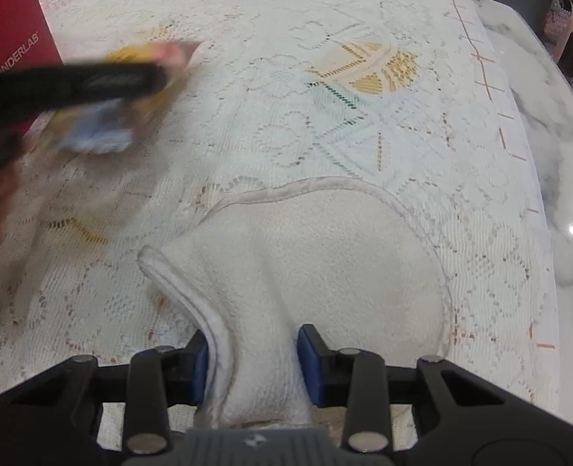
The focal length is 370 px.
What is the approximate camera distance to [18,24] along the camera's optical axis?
0.633ft

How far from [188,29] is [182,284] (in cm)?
28.1

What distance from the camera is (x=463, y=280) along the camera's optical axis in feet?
0.600

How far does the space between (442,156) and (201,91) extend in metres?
0.172

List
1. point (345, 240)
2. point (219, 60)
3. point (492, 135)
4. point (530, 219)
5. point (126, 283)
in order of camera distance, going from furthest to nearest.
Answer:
point (219, 60) > point (492, 135) > point (530, 219) > point (126, 283) > point (345, 240)

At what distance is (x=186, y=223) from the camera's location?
0.196 m

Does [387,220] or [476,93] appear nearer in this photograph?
[387,220]

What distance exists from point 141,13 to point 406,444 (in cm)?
42.8

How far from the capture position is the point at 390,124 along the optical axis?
0.788ft

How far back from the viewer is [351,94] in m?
0.255

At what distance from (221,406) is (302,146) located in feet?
0.536

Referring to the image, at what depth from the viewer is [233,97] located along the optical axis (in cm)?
25.1

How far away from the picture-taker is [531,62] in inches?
12.41

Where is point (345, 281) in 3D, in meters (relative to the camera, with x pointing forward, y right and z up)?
(0.143, 0.023, -0.018)

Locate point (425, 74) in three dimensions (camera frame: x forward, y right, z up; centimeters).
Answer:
(27.5, 11.4, 12.8)

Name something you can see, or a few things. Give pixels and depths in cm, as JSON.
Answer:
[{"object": "white fluffy towel", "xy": [315, 268], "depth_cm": 14.4}]

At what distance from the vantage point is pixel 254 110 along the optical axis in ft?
0.798

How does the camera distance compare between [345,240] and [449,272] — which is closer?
[345,240]
